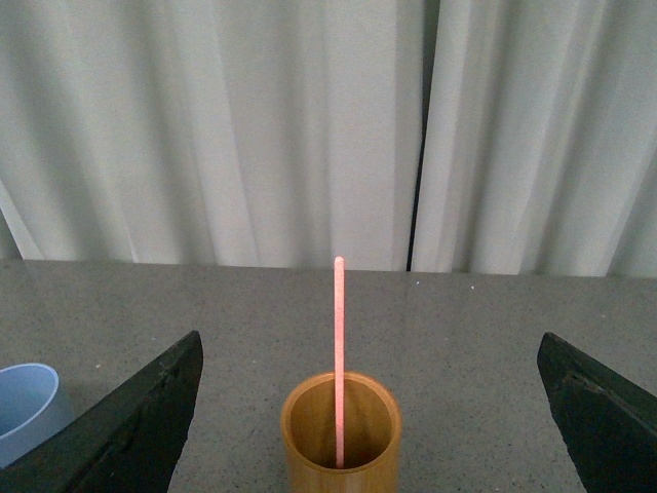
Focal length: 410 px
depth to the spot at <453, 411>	42.2 cm
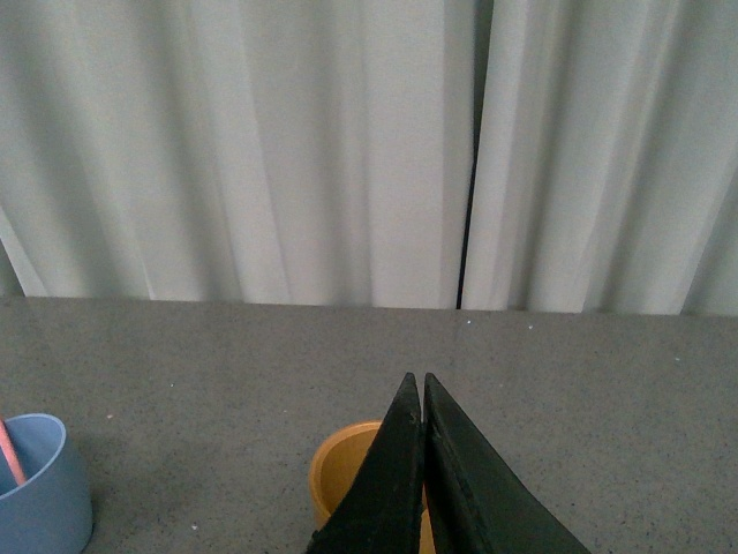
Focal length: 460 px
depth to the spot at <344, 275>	68.1 cm
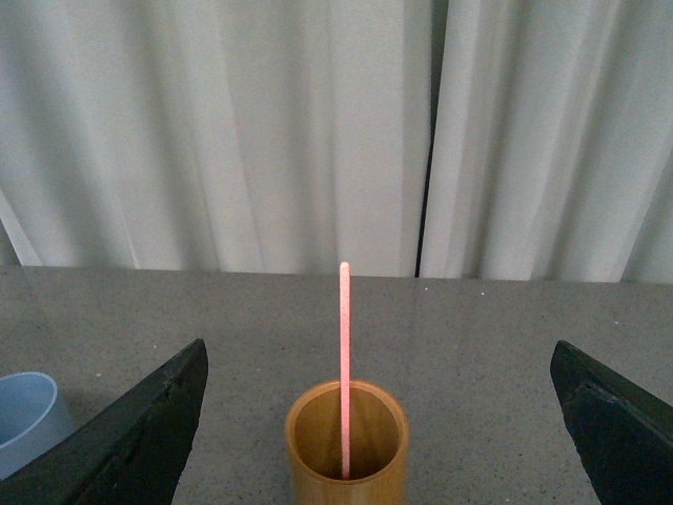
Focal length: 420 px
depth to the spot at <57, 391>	32.4 cm
